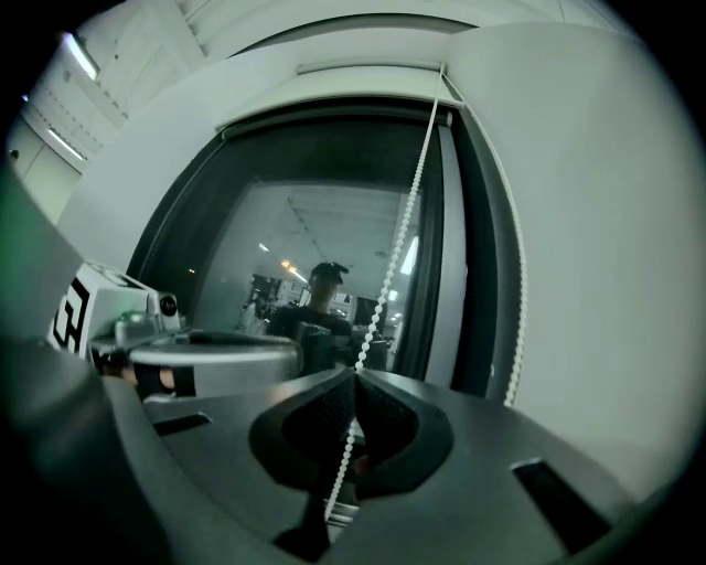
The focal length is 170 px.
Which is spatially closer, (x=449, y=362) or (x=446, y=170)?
(x=449, y=362)

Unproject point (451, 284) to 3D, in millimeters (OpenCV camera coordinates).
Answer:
(112, 1, 179)

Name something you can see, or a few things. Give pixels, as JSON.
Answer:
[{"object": "bead chain", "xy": [400, 238]}]

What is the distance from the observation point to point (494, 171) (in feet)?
0.568

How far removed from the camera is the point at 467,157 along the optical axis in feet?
0.713

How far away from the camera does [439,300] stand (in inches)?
6.90

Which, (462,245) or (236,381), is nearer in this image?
(236,381)

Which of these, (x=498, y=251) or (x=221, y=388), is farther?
(x=498, y=251)

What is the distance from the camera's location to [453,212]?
0.204 metres

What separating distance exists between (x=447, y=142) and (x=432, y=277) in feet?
0.965

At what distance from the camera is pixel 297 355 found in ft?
0.311

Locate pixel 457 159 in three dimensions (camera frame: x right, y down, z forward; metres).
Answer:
(0.188, -0.230, 0.237)

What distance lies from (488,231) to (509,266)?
0.169ft

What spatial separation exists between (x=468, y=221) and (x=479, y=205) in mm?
27

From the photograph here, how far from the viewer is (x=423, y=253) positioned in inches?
8.53

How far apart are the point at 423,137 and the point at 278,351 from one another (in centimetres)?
46.5

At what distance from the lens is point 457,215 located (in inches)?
7.95

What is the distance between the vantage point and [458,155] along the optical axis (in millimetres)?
244
